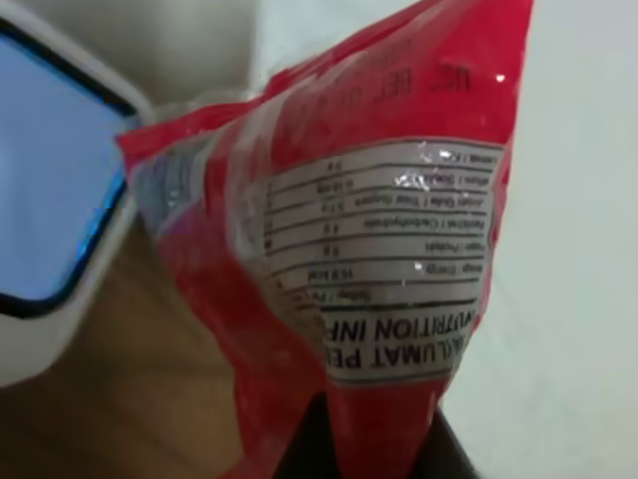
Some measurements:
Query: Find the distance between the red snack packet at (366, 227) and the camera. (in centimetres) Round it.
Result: approx. 7 cm
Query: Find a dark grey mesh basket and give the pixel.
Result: not in view
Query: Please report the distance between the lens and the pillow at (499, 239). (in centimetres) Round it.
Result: no pillow in view
